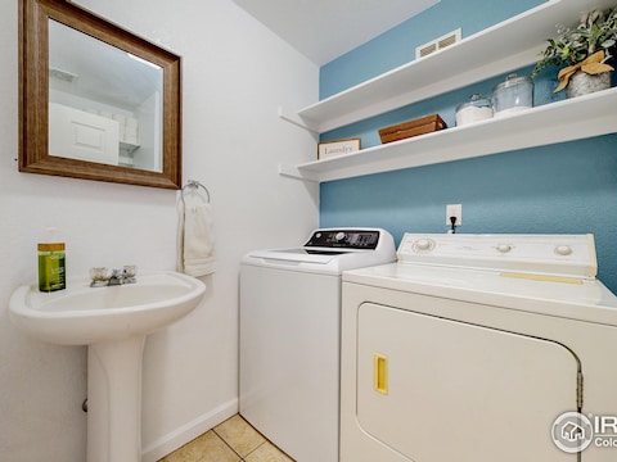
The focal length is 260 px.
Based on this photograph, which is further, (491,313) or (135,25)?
(135,25)

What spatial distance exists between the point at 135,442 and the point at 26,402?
1.37 feet

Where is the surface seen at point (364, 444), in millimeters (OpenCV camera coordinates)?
(210, 823, 1021)

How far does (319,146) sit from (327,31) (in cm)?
74

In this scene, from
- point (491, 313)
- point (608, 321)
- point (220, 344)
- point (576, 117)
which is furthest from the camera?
point (220, 344)

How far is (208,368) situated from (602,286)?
1.71 m

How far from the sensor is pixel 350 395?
106 cm

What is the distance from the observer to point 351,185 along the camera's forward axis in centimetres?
197

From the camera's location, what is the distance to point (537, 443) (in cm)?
69

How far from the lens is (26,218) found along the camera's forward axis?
906 mm

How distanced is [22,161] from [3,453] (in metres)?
1.02

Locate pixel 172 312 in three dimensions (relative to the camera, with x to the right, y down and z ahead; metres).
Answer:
(-0.42, 0.25, 0.79)

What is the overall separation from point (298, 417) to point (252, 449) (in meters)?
0.34

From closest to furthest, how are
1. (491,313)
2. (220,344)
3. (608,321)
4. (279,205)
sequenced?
1. (608,321)
2. (491,313)
3. (220,344)
4. (279,205)

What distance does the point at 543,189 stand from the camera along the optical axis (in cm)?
128

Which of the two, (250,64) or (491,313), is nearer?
(491,313)

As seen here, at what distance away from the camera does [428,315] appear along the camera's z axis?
87cm

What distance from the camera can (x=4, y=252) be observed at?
0.86 m

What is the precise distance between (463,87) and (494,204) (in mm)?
667

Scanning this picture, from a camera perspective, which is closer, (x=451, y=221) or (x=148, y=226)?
(x=148, y=226)

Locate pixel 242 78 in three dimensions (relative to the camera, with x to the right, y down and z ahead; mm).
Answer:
(-414, -936, 1599)

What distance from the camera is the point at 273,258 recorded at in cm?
138

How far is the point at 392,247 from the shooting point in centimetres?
158
